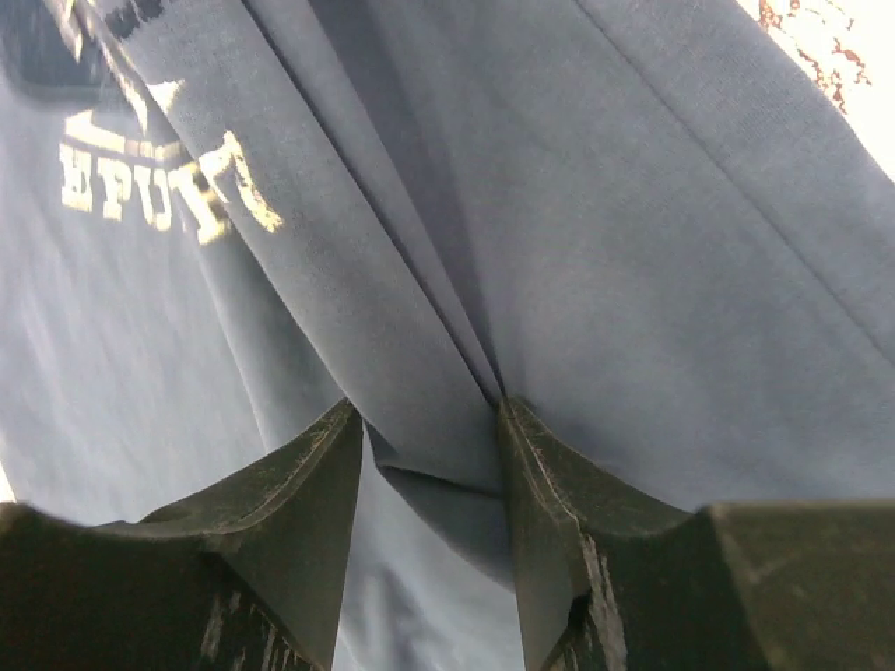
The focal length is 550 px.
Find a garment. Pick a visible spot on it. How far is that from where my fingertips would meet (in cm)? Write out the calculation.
Where the fingertips would meet: pixel (428, 411), depth: about 14.9 cm
Garment: pixel (597, 210), depth: about 12.9 cm
Forward = object depth - fingertip depth = 12.9 - 14.9 = -2.0 cm
Right of the fingertips: about 4.0 cm
Down from the fingertips: about -5.0 cm
Total distance = sqrt(forward^2 + right^2 + down^2) = sqrt((-2.0)^2 + 4.0^2 + (-5.0)^2) = 6.7 cm
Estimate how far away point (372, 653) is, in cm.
18.8
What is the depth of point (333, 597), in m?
0.114
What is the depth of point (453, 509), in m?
0.155
